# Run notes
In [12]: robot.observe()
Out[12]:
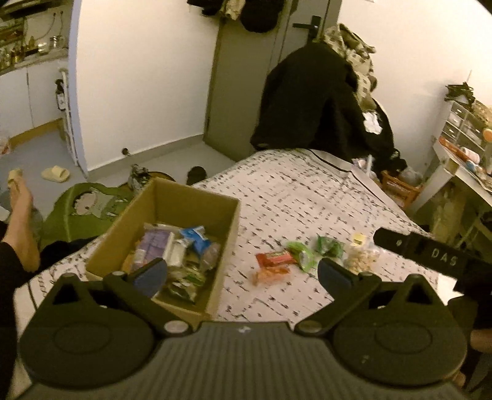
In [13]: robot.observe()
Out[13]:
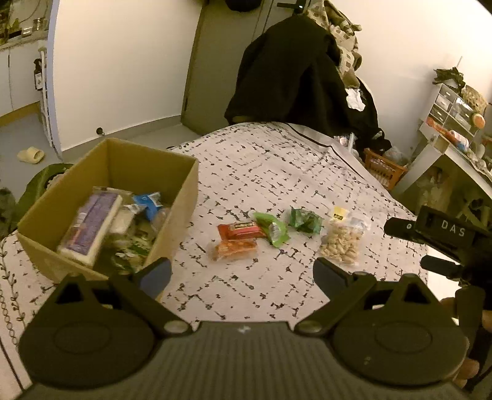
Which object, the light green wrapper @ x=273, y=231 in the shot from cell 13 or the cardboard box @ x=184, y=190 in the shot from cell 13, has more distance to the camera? the light green wrapper
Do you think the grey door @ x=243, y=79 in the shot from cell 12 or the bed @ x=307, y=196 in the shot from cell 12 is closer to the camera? the bed
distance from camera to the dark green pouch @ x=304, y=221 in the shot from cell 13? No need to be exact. 36 cm
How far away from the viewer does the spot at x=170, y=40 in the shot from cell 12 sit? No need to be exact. 102 cm
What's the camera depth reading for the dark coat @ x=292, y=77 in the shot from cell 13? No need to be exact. 52 cm
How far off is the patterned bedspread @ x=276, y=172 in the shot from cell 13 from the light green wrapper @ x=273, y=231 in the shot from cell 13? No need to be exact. 18 cm
